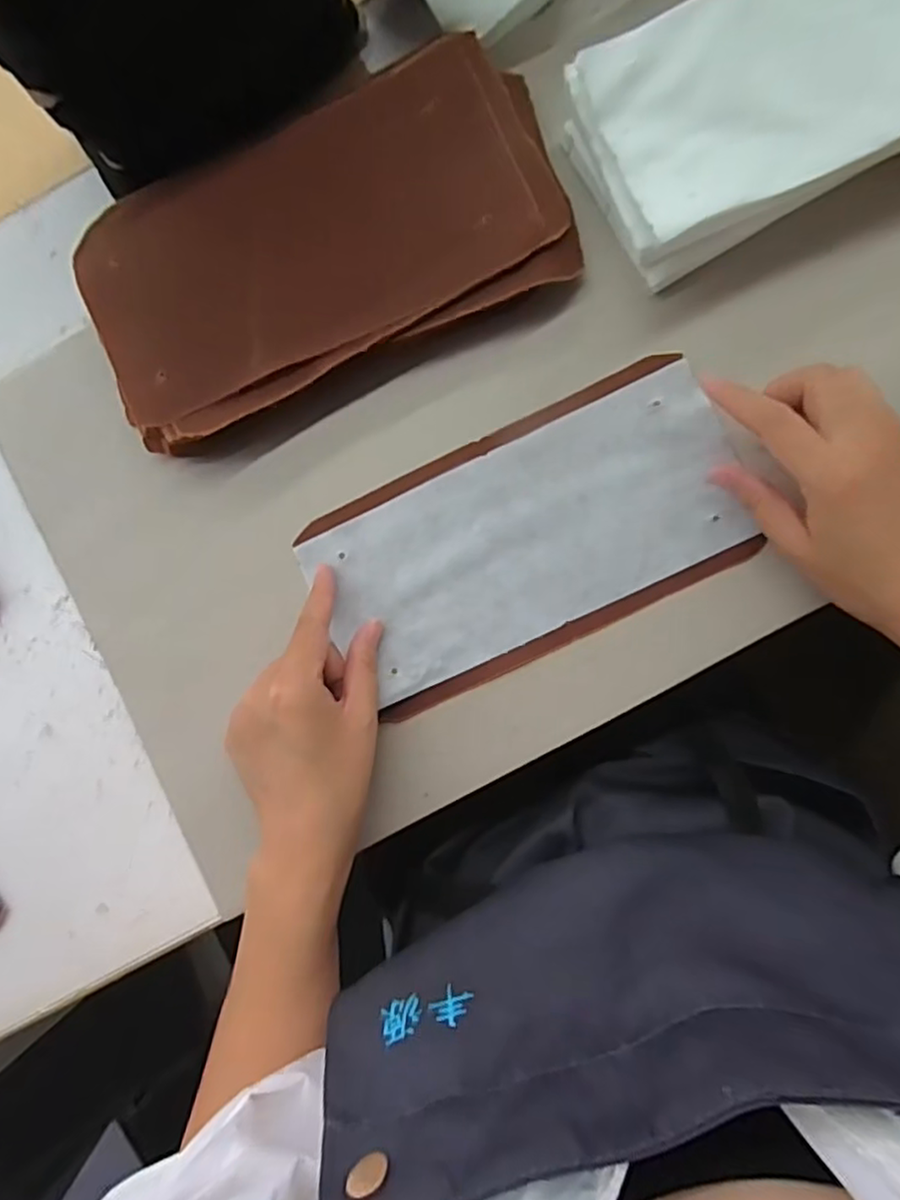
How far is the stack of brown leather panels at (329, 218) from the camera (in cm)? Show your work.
Edge pixels: (98, 340), (545, 144)
Real span ~ 28.7 cm
Span in the image = sqrt((545 - 98)**2 + (340 - 144)**2) = 488 px
Focal length ~ 650 px
Distance = focal length * real span / span in the image = 650 * 28.7 / 488 = 38.2 cm
